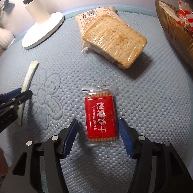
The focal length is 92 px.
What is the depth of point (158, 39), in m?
0.119
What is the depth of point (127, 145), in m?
0.076
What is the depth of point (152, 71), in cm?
11.2
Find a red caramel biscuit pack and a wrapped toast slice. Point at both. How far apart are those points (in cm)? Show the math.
Red caramel biscuit pack: at (100, 115), depth ~ 10.2 cm
Wrapped toast slice: at (114, 40), depth ~ 8.9 cm
Offset across the image ~ 8.8 cm
Depth offset = 10.2 - 8.9 = 1.3 cm
Distance = sqrt(offset across the image**2 + depth offset**2) = sqrt(8.8**2 + 1.3**2) = 8.9 cm
